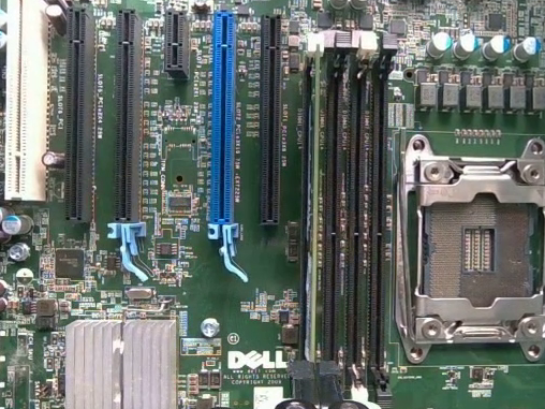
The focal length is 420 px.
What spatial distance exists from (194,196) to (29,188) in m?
0.067

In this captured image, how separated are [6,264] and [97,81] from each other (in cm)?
9.1

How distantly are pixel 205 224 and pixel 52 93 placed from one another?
89 millimetres

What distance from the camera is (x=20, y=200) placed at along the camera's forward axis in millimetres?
178

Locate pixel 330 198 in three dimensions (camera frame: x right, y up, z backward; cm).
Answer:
(2.7, 0.3, -19.1)

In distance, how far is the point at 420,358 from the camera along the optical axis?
0.189m

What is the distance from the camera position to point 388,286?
7.48 inches

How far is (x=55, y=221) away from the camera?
0.627 feet

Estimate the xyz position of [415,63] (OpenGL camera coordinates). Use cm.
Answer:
(6.7, 6.5, -19.4)

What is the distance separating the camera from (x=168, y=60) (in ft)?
0.611

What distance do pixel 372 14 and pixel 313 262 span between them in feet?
0.385

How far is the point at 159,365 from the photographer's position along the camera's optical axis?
0.184 metres

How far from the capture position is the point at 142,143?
193mm

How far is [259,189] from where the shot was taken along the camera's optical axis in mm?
192

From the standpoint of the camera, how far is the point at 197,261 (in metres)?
0.191

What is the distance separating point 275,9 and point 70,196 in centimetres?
12.3

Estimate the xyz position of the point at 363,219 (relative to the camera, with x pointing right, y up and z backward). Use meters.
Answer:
(0.041, -0.007, -0.190)

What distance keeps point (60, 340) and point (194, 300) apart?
62mm
